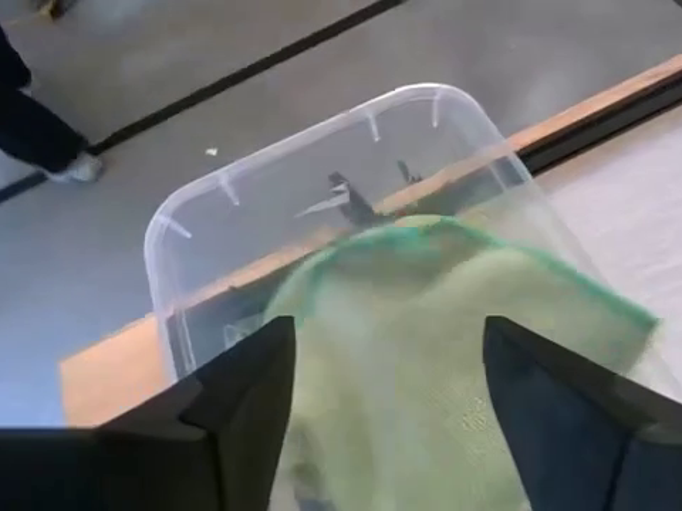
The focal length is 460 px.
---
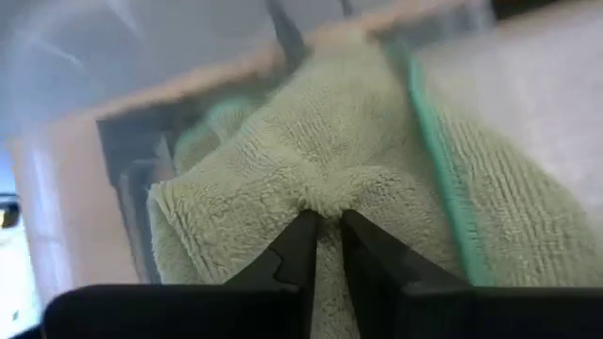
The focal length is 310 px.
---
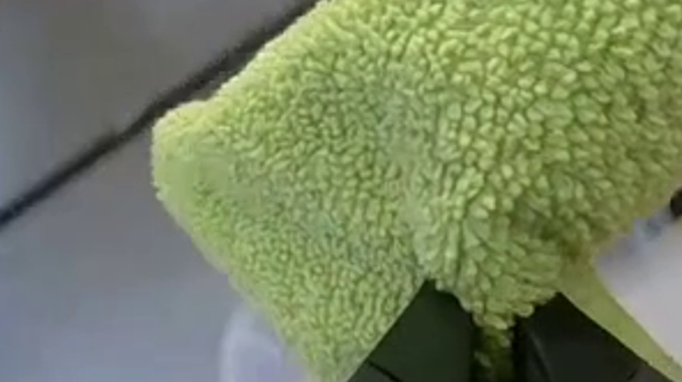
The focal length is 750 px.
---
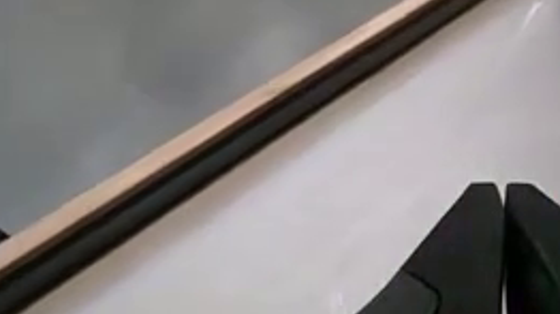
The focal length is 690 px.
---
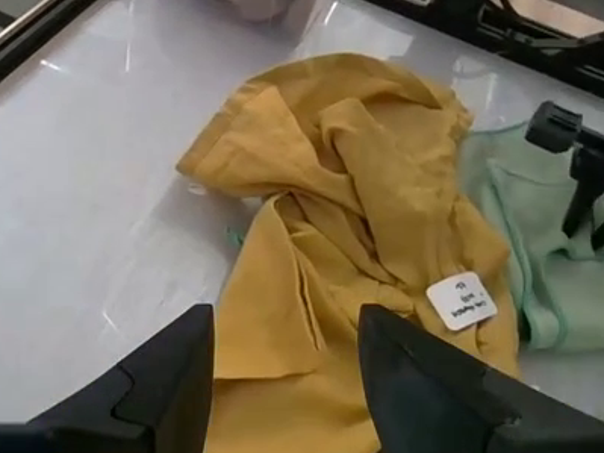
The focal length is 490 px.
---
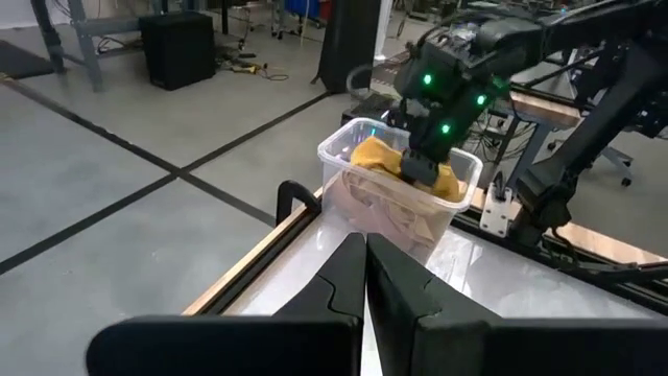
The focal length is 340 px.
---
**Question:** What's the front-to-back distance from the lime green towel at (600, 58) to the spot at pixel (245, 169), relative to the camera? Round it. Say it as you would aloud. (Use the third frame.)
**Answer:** three centimetres

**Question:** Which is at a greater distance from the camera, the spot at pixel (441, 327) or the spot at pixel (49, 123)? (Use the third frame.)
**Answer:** the spot at pixel (49, 123)

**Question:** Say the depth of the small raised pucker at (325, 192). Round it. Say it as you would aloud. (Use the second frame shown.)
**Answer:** eleven centimetres

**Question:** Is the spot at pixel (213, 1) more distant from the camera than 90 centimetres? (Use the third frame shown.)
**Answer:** yes

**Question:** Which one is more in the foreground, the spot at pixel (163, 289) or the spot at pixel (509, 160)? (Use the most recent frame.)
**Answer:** the spot at pixel (163, 289)

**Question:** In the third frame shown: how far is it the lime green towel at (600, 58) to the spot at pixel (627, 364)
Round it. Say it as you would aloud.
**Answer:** four centimetres

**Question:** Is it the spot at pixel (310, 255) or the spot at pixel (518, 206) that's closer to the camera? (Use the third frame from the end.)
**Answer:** the spot at pixel (518, 206)

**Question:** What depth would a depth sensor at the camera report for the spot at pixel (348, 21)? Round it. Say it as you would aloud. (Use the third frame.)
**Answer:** ten centimetres

